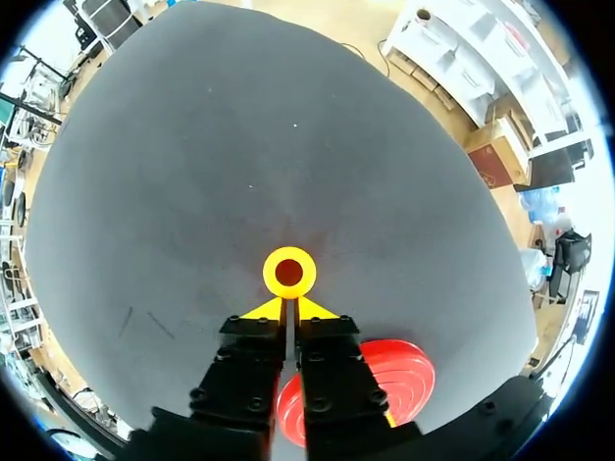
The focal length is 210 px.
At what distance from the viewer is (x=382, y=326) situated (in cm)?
16.1

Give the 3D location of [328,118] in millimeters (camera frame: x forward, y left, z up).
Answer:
(157, -18, 95)

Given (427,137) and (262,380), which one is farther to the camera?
(427,137)

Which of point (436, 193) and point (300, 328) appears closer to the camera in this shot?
point (300, 328)

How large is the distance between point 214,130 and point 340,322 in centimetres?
17.1

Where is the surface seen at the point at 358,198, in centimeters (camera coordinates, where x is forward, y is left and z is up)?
(15.9, -4.0, 2.5)

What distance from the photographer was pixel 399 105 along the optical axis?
0.16m

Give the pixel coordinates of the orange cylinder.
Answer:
[287,274]

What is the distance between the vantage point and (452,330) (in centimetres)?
16.9

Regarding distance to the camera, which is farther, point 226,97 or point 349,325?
point 226,97

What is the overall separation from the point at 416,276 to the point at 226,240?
0.534ft

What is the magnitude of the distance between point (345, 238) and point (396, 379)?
140 millimetres

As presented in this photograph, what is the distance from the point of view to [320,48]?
0.15 meters

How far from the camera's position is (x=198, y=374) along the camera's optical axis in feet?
0.48

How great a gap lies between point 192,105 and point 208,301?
0.583ft

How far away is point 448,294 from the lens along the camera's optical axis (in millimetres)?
167

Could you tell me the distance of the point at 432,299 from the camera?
0.542 feet

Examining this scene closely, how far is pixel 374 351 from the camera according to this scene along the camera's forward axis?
0.15 meters
